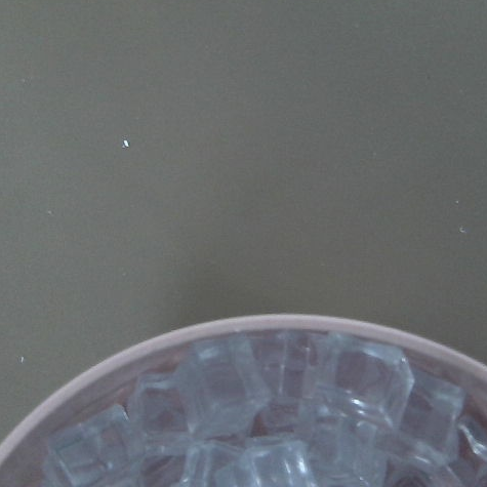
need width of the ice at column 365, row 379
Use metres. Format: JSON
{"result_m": 0.03}
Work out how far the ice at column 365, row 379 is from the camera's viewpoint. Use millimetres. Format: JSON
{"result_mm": 150}
